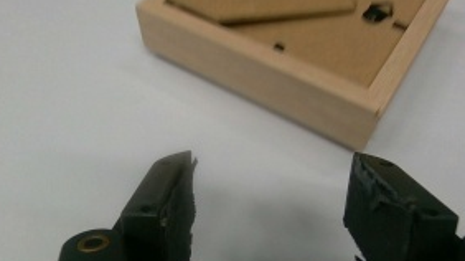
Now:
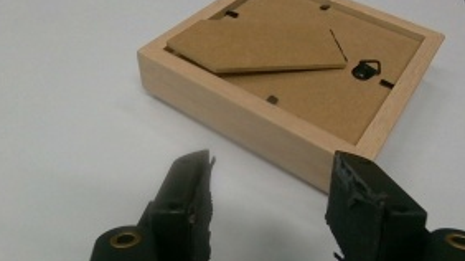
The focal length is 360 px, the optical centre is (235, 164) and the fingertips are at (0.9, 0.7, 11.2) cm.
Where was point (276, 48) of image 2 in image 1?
out of view
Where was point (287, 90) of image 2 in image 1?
[294, 36]
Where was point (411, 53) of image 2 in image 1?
out of view
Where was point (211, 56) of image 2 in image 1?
[214, 6]
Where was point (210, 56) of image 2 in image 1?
[212, 6]
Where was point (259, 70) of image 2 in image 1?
[264, 18]
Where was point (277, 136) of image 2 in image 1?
[286, 85]
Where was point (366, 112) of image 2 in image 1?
[379, 55]
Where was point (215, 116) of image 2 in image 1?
[220, 70]
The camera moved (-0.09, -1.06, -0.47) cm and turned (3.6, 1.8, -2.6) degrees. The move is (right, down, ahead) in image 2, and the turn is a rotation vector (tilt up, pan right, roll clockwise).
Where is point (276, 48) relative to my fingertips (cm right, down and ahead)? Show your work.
In image 1: out of view, so can't triangulate
Depth by eye ≈ 18.1 cm
Right of the camera = (x - centre x) · depth / focal length = (276 - 235) · 18.1 / 360 = 2.1 cm
Down from the camera = (y - centre y) · depth / focal length = (48 - 164) · 18.1 / 360 = -5.8 cm
From the fingertips = (right, down, depth) - fingertips = (2.1, -5.8, 18.1) - (0.9, 0.7, 11.2) = (1.2, -6.5, 6.9) cm
Would the fingertips close on that exact spot? no
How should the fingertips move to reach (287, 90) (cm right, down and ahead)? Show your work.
In image 1: (294, 36)
Lens distortion: small
With the camera's turn undone = (294, 36) rotated by (-3.6, -1.8, 2.6) degrees = (286, 64)
Shift in y = 64 - 90 = -26 px
Pixels from centre = 64 - 164 = -100 px
Depth = (focal length · move down - pixels from centre · move ahead) / shift = (360 · (-1.06) - (-100) · (-0.47)) / (-26) = (-381.6 - 47) / (-26) = -428.6 / (-26) = 16.5 cm
Right of the camera = (x - centre x) · depth / focal length = (287 - 235) · 16.5 / 360 = 2.4 cm
Down from the camera = (y - centre y) · depth / focal length = (90 - 164) · 16.5 / 360 = -3.4 cm
From the fingertips = (right, down, depth) - fingertips = (2.4, -3.4, 16.5) - (0.9, 0.7, 11.2) = (1.5, -4.1, 5.3) cm
Would the fingertips close on that exact spot? no
